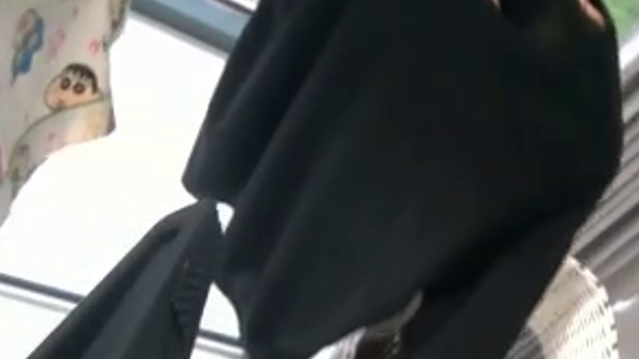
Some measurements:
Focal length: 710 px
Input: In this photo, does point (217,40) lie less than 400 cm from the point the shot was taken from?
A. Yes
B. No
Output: A
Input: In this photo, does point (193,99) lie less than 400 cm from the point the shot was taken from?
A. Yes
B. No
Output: A
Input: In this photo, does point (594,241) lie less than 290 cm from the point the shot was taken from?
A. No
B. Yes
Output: B
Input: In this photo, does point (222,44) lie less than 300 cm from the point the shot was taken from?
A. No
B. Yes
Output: B
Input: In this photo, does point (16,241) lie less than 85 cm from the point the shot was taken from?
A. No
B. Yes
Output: A
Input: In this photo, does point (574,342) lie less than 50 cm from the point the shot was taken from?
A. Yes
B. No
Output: B
